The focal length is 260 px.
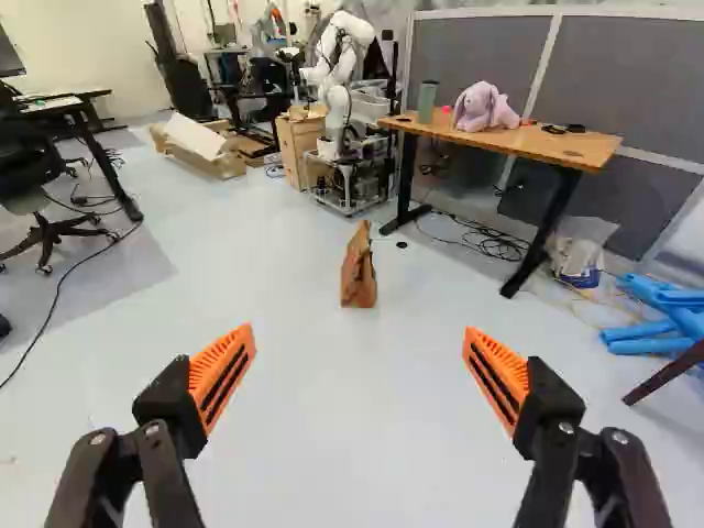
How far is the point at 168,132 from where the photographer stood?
2751 mm

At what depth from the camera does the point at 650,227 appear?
1.29 m

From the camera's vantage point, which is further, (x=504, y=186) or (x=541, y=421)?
(x=504, y=186)

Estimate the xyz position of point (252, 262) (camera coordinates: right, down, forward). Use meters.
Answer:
(-0.661, -0.074, 1.605)

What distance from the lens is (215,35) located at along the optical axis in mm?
5192

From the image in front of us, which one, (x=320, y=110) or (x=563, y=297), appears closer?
(x=563, y=297)

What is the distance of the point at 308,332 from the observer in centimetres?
120.9

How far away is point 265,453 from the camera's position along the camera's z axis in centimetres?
84.3

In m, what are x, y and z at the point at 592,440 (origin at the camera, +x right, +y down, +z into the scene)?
(0.094, 0.067, 0.103)

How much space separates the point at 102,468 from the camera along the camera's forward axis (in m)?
0.09

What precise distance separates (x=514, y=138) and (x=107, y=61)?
6.85m

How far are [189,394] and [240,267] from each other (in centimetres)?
158.8

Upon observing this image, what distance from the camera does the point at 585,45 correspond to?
115.3 centimetres

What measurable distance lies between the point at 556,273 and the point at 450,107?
1.19 metres

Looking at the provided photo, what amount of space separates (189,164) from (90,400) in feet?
9.09

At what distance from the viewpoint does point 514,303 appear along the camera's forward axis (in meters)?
1.35

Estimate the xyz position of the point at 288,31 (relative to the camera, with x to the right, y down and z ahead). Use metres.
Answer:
(-1.130, -3.820, 4.069)

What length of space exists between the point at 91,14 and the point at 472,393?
737.9cm

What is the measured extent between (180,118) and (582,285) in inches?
146.89

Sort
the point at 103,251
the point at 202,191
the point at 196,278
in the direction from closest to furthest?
the point at 196,278
the point at 103,251
the point at 202,191

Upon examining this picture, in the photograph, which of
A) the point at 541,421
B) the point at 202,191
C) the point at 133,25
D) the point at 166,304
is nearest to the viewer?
the point at 541,421

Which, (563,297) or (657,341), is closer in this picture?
(657,341)

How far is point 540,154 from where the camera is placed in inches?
38.79
